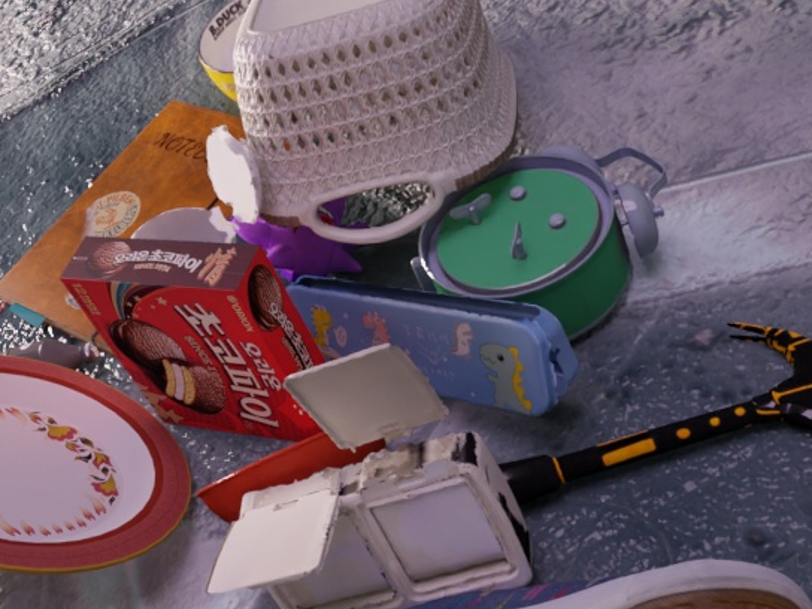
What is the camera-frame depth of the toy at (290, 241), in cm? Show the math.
Opposite edges: (236, 235), (345, 210)
True size across the line of sight ≈ 8.0 cm
Apparent size = √((345 − 236)² + (235 − 210)²) = 112 px
Focal length ≈ 1370 px
Depth = focal length × true size ÷ apparent size = 1370 × 8.0 ÷ 112 = 97.9 cm
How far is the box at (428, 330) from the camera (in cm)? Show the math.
Opposite edges: (293, 304), (578, 363)
True size across the line of sight ≈ 17.9 cm
Apparent size = √((578 − 293)² + (363 − 304)²) = 291 px
Depth = focal length × true size ÷ apparent size = 1370 × 17.9 ÷ 291 = 84.3 cm
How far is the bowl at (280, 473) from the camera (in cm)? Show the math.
Opposite edges: (220, 518), (383, 440)
True size across the line of sight ≈ 10.7 cm
Apparent size = √((383 − 220)² + (518 − 440)²) = 181 px
Depth = focal length × true size ÷ apparent size = 1370 × 10.7 ÷ 181 = 81.0 cm
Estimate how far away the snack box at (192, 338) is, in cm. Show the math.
Opposite edges: (82, 241), (319, 431)
True size across the line of sight ≈ 19.3 cm
Apparent size = √((319 − 82)² + (431 − 241)²) = 304 px
Depth = focal length × true size ÷ apparent size = 1370 × 19.3 ÷ 304 = 87.0 cm
